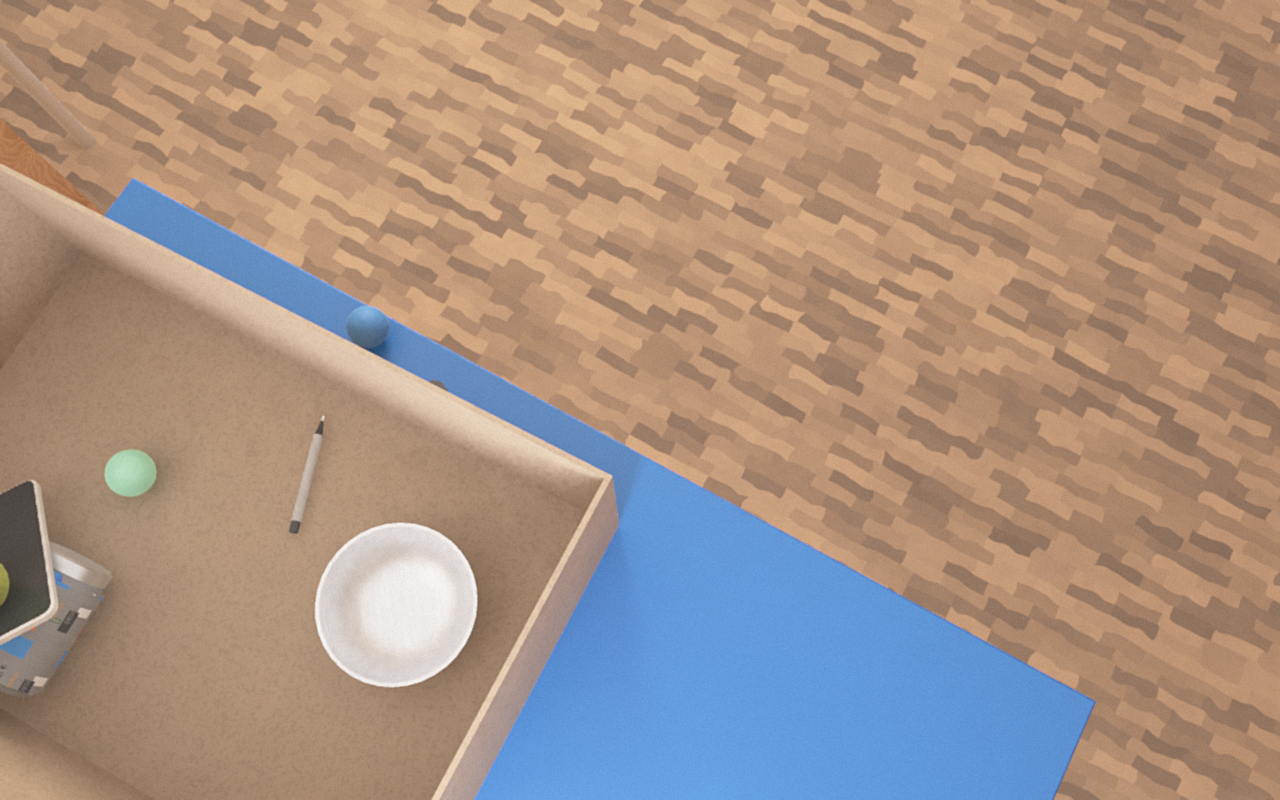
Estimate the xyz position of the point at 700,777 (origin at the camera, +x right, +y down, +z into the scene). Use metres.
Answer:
(0.052, 0.327, 0.957)

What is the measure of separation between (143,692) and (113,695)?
0.087ft

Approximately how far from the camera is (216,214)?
2.041 meters

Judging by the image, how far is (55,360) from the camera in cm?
105.9

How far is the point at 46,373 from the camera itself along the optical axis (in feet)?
3.463

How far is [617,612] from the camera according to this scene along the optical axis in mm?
995

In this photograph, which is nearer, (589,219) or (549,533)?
(549,533)

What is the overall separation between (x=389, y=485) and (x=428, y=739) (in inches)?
9.08

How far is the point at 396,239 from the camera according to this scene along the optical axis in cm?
202.6

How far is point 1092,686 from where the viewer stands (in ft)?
5.923

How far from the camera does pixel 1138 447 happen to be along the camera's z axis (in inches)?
75.34

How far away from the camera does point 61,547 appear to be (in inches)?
38.52

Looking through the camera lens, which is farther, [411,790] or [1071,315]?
[1071,315]

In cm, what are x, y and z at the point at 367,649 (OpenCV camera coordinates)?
(-24.1, 22.0, 97.3)

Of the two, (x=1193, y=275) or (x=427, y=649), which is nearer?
(x=427, y=649)

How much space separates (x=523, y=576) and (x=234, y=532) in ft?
0.885

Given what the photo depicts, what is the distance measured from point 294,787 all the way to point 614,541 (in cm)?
34.8
